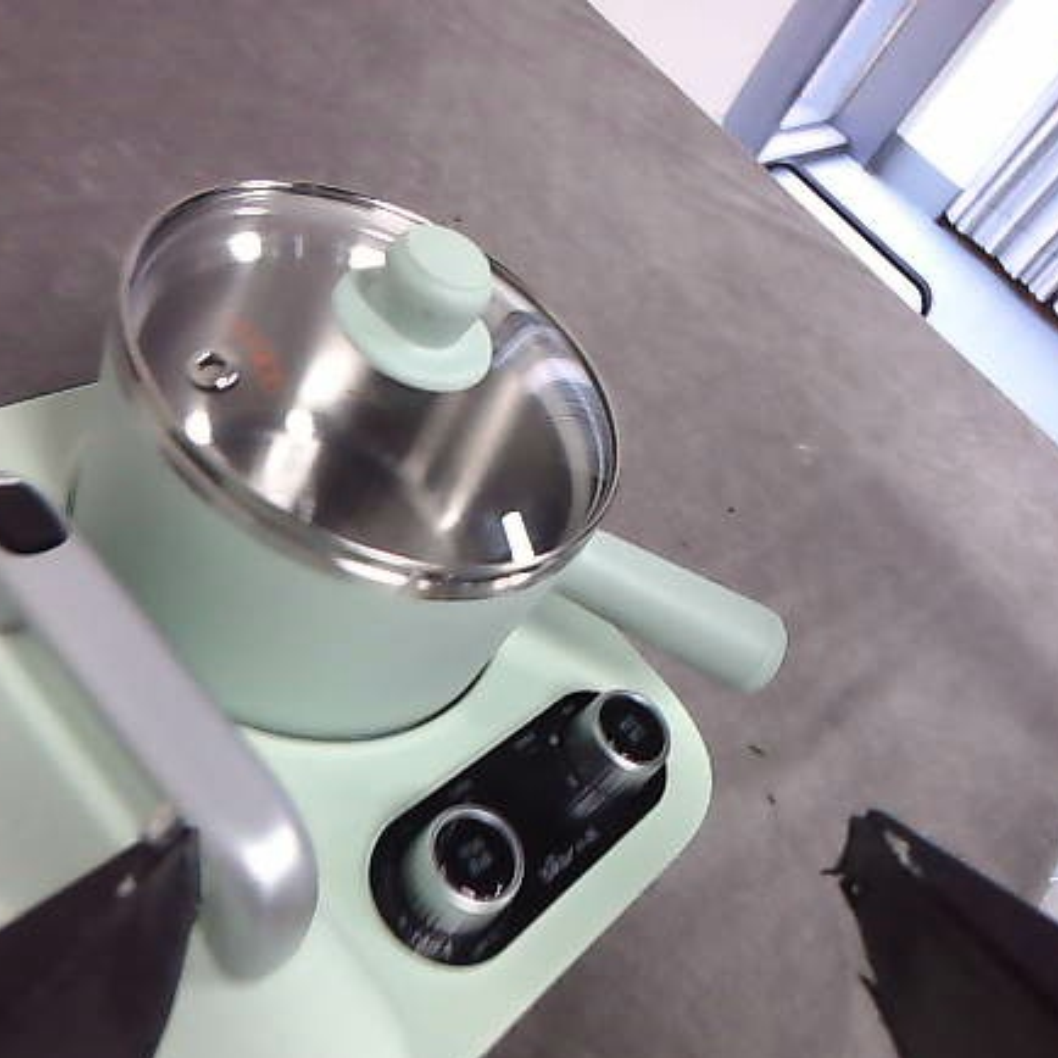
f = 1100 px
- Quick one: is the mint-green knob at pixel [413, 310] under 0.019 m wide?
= Nope
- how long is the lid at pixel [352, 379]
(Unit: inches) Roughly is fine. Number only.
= 6
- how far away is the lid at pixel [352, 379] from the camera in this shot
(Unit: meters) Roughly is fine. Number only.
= 0.31
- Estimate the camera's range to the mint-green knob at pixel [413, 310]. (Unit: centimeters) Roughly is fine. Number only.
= 30
